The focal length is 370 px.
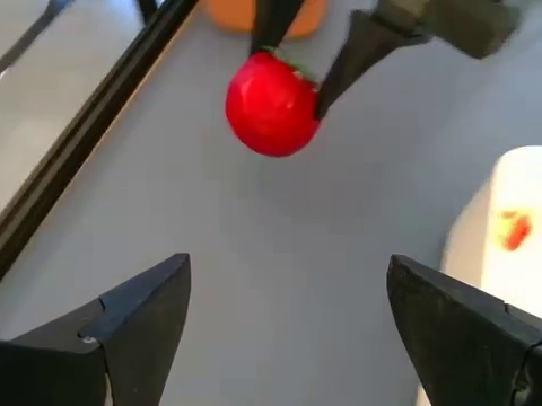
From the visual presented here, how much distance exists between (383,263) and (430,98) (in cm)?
17.4

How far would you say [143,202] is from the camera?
0.969 ft

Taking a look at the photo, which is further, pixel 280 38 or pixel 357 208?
pixel 357 208

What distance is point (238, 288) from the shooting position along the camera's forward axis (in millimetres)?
264

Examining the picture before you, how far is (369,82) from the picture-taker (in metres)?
0.36

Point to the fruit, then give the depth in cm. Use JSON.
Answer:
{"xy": [273, 104], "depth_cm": 22.4}

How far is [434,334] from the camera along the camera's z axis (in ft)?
0.27

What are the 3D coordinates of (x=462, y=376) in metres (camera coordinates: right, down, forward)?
(0.039, 0.035, 0.074)

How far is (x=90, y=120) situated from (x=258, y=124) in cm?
17.0

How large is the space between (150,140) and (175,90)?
0.06 metres

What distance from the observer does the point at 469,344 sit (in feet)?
0.23

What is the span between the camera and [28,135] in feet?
4.42

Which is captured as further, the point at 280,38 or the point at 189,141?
the point at 189,141

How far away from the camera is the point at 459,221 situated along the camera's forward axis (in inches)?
10.60

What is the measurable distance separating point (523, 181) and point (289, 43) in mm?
251

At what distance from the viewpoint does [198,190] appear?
30.1 cm

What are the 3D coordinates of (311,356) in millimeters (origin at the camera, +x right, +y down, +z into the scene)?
(27, 103, 244)
